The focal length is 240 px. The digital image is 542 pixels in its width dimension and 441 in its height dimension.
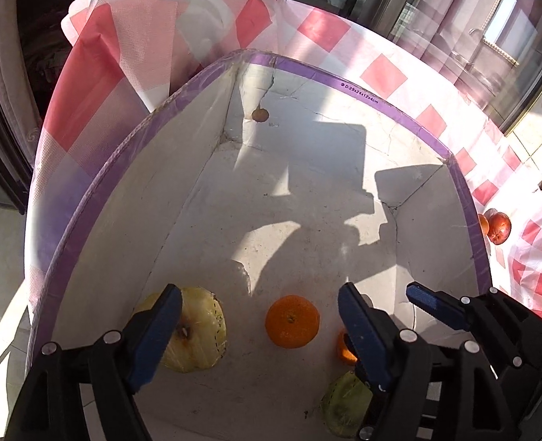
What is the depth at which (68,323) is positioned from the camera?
78mm

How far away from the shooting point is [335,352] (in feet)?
0.621

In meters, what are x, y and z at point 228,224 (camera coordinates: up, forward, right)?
(-0.004, 0.225, -0.039)

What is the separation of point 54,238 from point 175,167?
0.345 feet

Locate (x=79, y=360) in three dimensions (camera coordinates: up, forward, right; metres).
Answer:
(-0.049, 0.055, -0.067)

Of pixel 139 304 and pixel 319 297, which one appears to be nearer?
pixel 139 304

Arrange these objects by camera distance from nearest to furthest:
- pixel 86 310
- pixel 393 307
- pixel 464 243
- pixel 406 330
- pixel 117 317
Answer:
pixel 406 330 < pixel 86 310 < pixel 117 317 < pixel 464 243 < pixel 393 307

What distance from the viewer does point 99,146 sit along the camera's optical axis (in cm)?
9.6

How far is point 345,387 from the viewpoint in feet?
0.479

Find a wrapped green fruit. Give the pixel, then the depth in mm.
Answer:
(345, 405), 136 mm

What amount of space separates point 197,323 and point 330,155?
0.717ft

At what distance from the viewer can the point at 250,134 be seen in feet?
0.870

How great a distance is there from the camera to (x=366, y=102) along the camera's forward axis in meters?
0.207

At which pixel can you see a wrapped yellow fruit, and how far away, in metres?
(198, 333), 0.145 metres

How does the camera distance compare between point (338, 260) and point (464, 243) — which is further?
point (338, 260)

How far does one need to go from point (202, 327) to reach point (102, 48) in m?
0.171

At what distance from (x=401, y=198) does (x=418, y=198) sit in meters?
0.028

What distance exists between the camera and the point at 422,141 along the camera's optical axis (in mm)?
212

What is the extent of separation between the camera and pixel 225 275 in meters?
0.200
